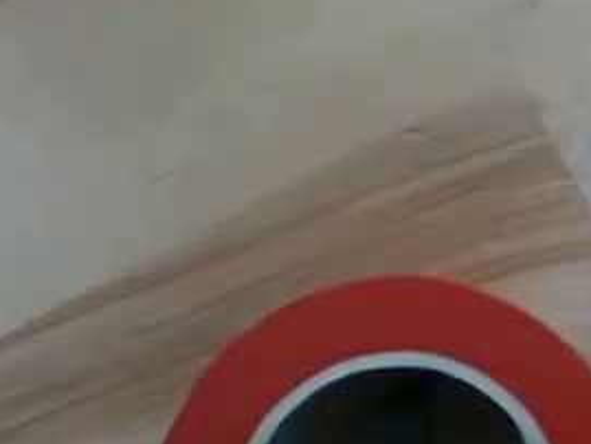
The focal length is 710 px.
depth to the surface at (253, 60): 11.9cm
depth reading for the surface at (585, 293): 10.4cm
less depth (the surface at (9, 229) vs the surface at (203, 401)): The surface at (203, 401)
